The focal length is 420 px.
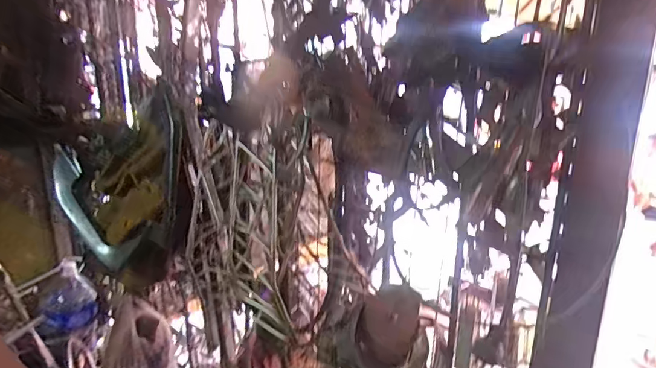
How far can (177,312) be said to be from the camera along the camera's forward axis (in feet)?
3.79

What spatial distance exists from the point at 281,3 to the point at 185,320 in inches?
35.10

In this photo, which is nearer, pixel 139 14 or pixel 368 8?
pixel 368 8

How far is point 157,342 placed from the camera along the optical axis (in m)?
0.99

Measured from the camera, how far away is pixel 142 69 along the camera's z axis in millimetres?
974

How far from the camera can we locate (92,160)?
76.2 cm

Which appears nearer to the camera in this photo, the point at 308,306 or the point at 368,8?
the point at 368,8

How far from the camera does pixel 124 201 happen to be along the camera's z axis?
71.8 centimetres

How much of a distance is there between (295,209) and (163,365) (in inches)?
20.36

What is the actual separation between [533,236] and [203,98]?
20.83 inches

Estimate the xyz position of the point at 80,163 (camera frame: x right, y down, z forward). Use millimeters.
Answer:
(-427, -35, 724)

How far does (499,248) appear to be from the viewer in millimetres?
569

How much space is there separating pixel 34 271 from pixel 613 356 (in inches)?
99.42

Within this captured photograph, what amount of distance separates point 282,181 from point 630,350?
2.18 meters

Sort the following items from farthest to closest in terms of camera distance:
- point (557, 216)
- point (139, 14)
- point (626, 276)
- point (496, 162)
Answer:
1. point (626, 276)
2. point (139, 14)
3. point (496, 162)
4. point (557, 216)

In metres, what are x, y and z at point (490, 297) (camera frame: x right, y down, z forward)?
(0.220, 0.154, 0.568)

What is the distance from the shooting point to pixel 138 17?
2.973 feet

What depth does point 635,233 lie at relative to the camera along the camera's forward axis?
2.04 meters

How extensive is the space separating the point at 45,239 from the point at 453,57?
1370 millimetres

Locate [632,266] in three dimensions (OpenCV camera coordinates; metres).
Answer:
(1.547, 0.422, 2.134)

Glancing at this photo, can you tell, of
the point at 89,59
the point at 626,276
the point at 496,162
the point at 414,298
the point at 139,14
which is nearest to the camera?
the point at 496,162

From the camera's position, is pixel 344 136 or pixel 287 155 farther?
pixel 287 155

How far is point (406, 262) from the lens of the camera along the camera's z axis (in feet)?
2.24
